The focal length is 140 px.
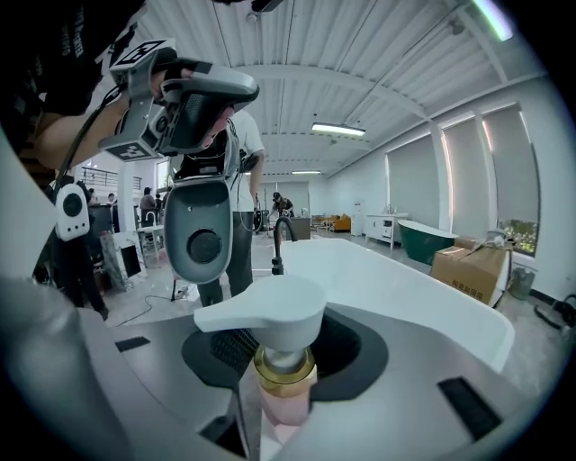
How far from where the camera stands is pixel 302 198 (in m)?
4.868

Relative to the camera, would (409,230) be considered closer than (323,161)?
Yes

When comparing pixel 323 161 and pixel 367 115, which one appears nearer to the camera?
pixel 367 115

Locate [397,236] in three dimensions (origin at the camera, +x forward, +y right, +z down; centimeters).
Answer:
(267.2, 256.1, 6.8)

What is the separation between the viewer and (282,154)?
407.5 cm

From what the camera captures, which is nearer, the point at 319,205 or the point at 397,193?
the point at 397,193

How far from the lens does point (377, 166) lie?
336.1 centimetres

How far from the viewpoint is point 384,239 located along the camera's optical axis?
2.865 m

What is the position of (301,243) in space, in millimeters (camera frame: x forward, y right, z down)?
(1304, 141, 98)

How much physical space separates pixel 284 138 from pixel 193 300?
368.4 centimetres

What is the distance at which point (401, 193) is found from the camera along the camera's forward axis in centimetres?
272.9

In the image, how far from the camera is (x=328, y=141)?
3.015 metres

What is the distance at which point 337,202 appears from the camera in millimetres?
5601

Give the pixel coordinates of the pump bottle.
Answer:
(275, 329)

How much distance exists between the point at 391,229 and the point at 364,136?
249.6cm

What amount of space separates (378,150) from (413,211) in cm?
206.2

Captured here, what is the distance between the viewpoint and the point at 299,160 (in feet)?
14.948

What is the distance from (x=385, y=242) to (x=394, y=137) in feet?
9.206
